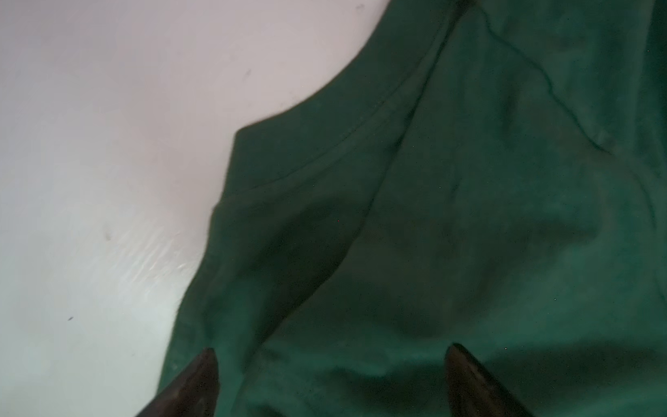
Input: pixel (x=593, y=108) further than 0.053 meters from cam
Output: Yep
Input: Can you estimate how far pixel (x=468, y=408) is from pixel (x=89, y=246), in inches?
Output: 6.1 inches
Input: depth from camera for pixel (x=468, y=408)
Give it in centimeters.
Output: 7.7 centimeters
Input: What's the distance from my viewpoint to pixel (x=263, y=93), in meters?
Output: 0.119 meters
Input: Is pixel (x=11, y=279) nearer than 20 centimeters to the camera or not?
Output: Yep
